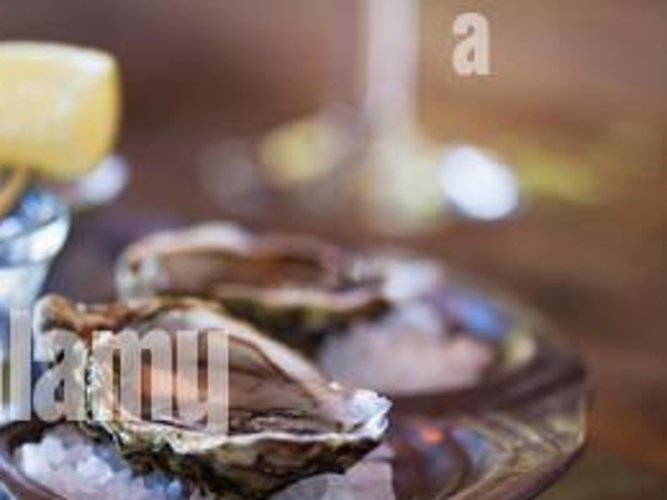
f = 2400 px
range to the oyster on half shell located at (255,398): 51.0 cm.
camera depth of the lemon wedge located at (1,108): 60.4 cm.
